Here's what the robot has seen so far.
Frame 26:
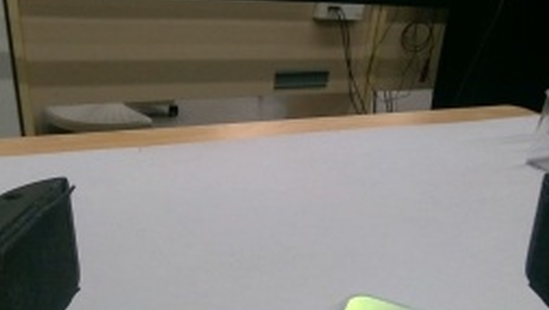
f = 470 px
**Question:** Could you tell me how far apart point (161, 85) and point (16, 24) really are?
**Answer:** about 0.43 metres

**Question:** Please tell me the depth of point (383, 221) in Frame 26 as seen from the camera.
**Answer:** about 0.34 metres

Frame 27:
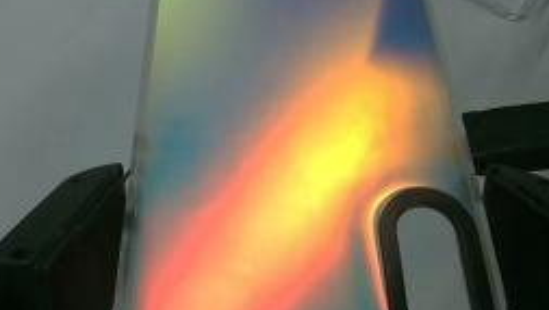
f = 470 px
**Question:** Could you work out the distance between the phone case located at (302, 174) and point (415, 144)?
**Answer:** about 0.02 metres

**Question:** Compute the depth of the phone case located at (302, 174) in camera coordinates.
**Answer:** about 0.09 metres

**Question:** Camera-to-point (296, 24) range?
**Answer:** about 0.11 metres

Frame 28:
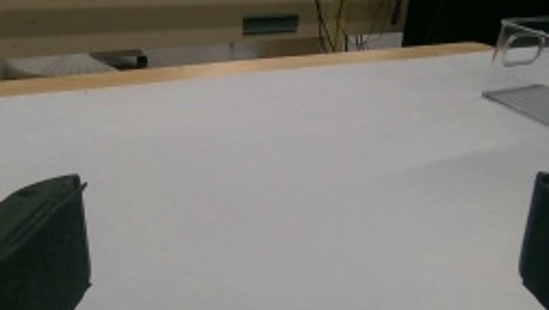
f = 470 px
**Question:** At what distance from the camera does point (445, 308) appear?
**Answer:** about 0.22 metres

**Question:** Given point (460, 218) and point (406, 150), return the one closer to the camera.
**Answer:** point (460, 218)

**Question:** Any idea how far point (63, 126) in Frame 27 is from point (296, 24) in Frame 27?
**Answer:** about 0.17 metres

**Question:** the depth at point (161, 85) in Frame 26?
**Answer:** about 1.46 metres

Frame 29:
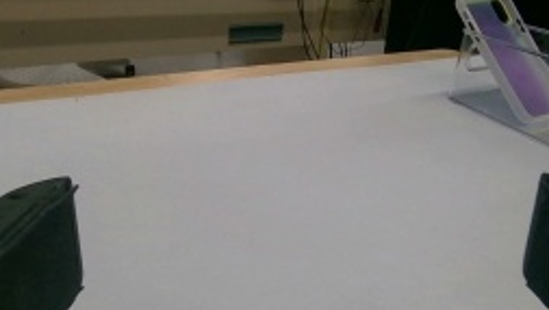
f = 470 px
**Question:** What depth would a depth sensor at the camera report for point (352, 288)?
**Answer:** about 0.24 metres

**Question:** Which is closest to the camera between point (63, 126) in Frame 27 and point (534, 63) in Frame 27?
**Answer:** point (63, 126) in Frame 27

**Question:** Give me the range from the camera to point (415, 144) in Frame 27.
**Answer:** about 0.09 metres

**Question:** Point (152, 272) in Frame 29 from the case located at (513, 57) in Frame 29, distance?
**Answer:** about 0.40 metres

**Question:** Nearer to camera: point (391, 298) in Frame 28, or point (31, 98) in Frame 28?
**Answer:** point (391, 298) in Frame 28

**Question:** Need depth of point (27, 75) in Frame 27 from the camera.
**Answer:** about 0.25 metres

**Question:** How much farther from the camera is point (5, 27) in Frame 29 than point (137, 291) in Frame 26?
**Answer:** 1.01 metres

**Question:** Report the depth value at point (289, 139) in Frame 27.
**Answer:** about 0.09 metres

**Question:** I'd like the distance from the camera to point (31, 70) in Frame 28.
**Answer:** about 1.33 metres

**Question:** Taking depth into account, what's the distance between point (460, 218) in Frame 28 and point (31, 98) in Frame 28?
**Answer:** about 0.33 metres

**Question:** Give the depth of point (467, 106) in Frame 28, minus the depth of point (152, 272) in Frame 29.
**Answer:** 0.21 metres

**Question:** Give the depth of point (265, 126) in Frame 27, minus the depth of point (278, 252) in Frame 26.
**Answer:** -0.20 metres

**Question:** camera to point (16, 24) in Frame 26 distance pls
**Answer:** about 1.22 metres

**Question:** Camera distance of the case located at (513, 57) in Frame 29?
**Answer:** about 0.47 metres

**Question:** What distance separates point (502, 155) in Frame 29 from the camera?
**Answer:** about 0.40 metres

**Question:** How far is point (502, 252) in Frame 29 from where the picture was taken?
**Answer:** about 0.28 metres

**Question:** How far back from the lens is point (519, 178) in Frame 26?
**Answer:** about 0.44 metres

